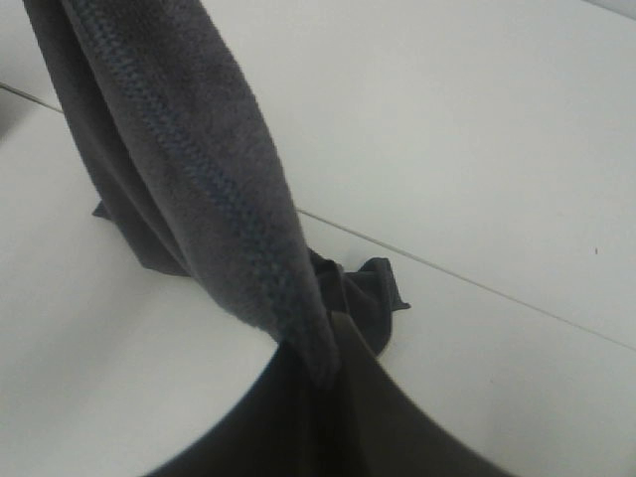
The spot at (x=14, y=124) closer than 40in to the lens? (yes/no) Yes.
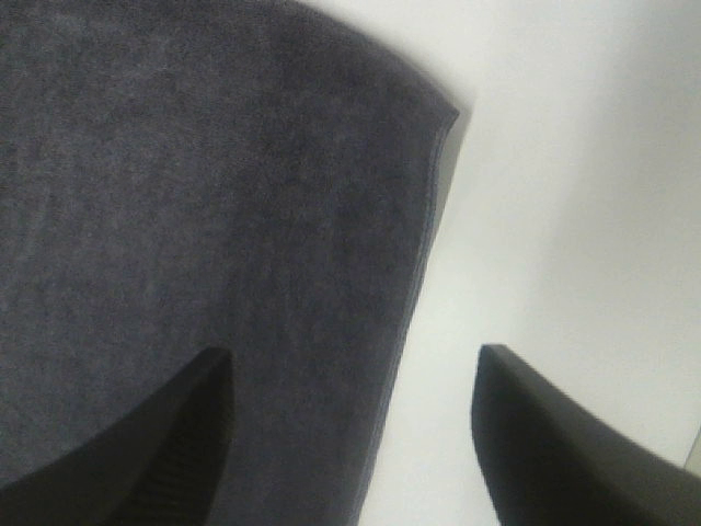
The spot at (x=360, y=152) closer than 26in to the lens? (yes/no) Yes.
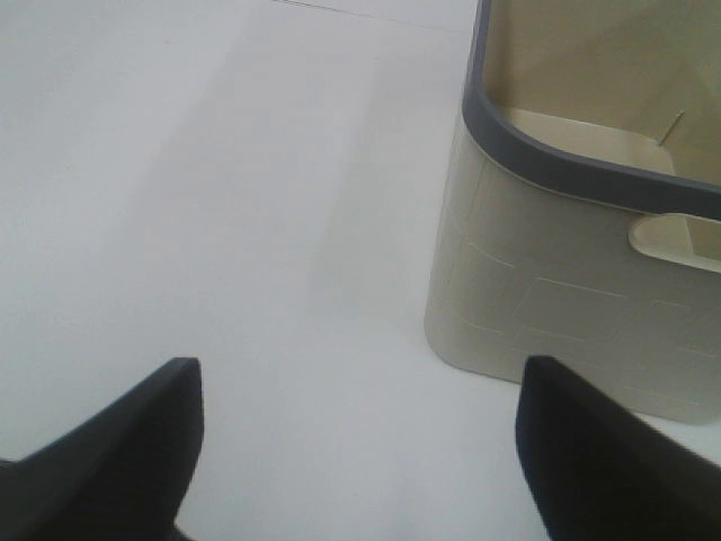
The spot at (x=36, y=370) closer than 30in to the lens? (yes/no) Yes.
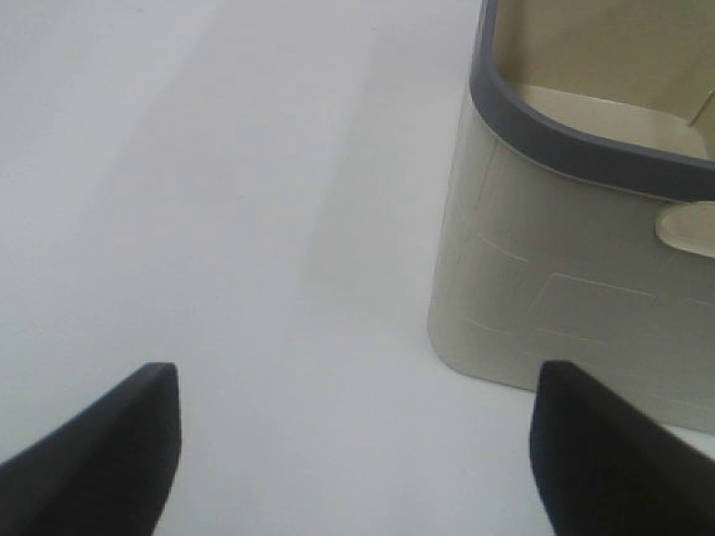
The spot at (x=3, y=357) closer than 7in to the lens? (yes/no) No.
